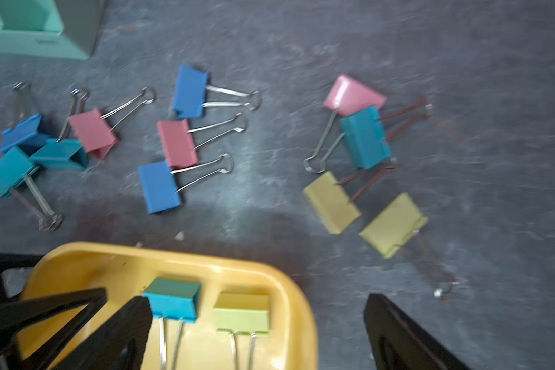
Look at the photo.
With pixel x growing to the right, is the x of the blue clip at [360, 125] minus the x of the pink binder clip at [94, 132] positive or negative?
positive
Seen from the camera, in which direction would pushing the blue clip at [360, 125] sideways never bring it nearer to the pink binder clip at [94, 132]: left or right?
right
